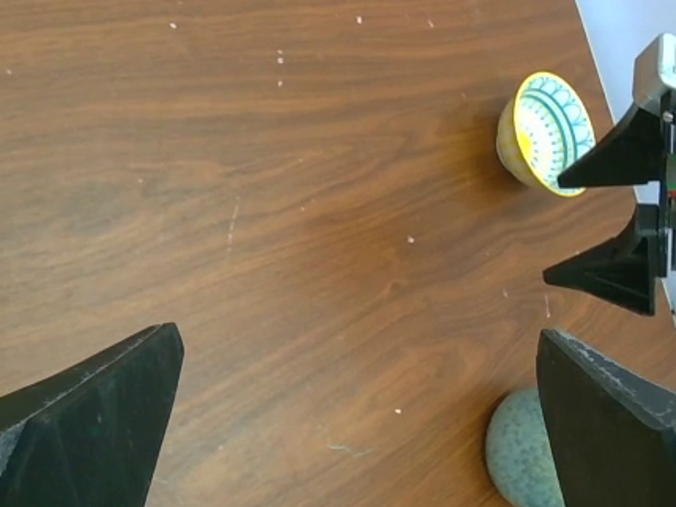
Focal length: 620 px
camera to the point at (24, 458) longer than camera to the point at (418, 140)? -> no
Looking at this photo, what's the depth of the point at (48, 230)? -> 37.0 centimetres
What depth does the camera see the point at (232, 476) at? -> 40.7 centimetres
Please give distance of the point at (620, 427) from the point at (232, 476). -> 35.2 centimetres
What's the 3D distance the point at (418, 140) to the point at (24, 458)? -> 48.4 centimetres
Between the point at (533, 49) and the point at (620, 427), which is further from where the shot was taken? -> the point at (533, 49)
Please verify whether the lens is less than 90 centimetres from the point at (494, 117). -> yes
